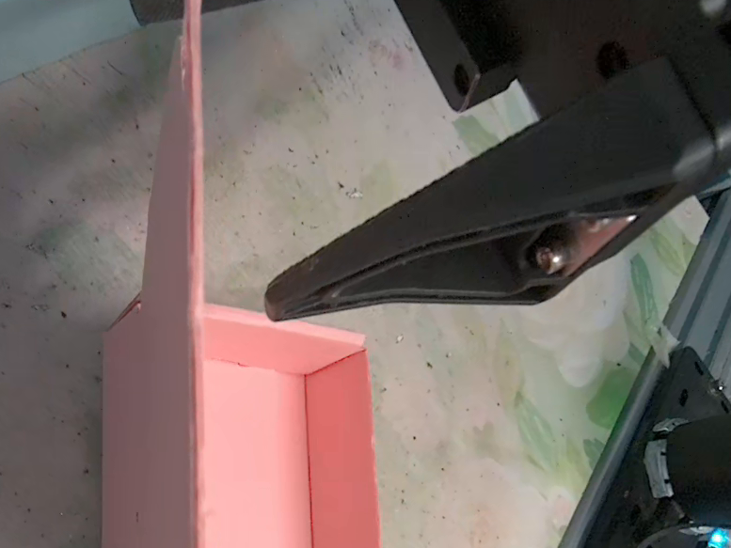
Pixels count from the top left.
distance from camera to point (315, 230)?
35.5 cm
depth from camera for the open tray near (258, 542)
25.4 cm
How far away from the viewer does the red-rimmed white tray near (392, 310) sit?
Can't see any red-rimmed white tray
